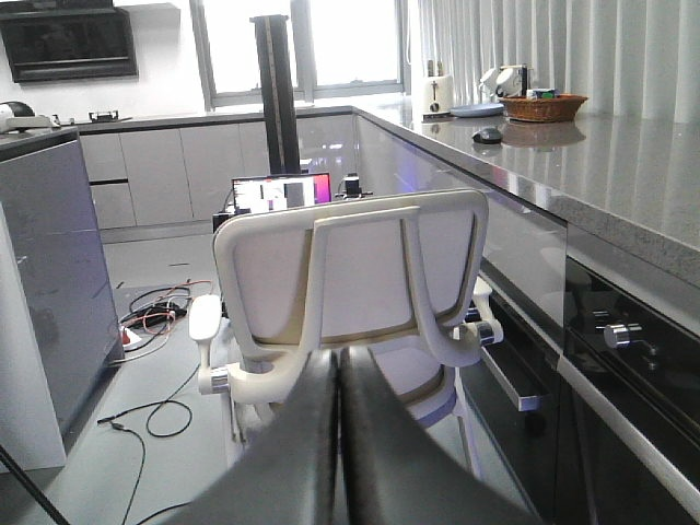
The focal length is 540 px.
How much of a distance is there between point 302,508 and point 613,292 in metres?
0.778

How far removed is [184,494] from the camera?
58.49 inches

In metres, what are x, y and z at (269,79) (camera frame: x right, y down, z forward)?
(-0.276, -0.646, 2.213)

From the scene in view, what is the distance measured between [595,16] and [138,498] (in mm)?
2046

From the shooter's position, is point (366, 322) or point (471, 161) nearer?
point (366, 322)

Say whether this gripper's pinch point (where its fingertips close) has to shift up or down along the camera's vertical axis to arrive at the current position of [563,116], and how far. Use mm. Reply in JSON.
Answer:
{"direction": "up", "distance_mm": 434}

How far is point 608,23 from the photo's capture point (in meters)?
1.824

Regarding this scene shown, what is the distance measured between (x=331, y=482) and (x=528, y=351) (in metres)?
1.127

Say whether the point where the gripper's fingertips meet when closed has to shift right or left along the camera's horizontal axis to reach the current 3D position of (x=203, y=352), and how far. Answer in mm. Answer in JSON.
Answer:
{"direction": "left", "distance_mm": 237}

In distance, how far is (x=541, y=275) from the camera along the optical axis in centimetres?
98.6

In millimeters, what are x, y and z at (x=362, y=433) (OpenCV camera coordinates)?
(4, 30, 82)

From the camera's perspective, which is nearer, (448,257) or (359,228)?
(359,228)

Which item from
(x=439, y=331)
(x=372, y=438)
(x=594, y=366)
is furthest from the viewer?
(x=439, y=331)

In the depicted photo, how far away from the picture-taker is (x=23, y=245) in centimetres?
156.3

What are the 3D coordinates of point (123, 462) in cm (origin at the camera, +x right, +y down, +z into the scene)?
(-64.4, 67.5, 163.9)

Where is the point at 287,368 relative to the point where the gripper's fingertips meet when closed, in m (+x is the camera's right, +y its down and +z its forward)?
(-0.082, 0.181, 0.756)

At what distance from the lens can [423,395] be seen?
1018 millimetres

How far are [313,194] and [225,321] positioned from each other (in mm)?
1029

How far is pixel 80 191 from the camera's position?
2.034 m

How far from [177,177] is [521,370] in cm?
365.3

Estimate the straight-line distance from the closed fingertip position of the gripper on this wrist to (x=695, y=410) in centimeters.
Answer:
64.2

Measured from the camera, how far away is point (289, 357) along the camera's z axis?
35.01 inches

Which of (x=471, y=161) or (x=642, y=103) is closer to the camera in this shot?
(x=471, y=161)

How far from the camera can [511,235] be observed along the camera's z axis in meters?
1.124

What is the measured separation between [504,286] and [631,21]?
104.3cm

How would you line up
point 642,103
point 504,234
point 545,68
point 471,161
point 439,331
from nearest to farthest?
point 439,331 → point 504,234 → point 471,161 → point 642,103 → point 545,68

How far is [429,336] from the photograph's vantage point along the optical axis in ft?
2.925
